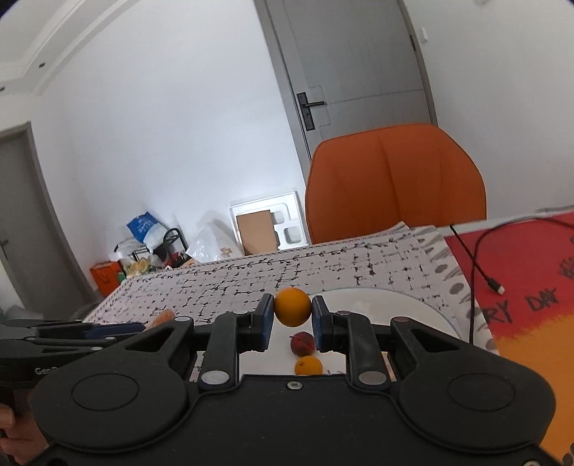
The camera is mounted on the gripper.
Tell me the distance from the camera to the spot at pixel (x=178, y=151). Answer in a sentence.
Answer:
By my estimate, the spot at pixel (x=178, y=151) is 166 centimeters from the camera.
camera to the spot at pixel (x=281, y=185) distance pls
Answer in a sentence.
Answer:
Looking through the camera, the spot at pixel (x=281, y=185) is about 167 centimeters away.
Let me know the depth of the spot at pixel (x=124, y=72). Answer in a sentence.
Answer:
Looking through the camera, the spot at pixel (x=124, y=72) is about 142 centimeters away.
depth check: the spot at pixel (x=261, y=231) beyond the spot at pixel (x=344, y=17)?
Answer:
Yes
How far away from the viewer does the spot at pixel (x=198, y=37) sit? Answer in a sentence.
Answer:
The camera sees the spot at pixel (x=198, y=37) at a depth of 130 centimeters.
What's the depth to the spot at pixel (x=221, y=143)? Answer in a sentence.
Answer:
In this image, the depth of the spot at pixel (x=221, y=143) is roughly 161 centimeters.
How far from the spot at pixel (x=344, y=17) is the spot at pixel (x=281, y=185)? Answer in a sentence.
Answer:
The segment joining the spot at pixel (x=281, y=185) and the spot at pixel (x=344, y=17) has a length of 115 centimeters.
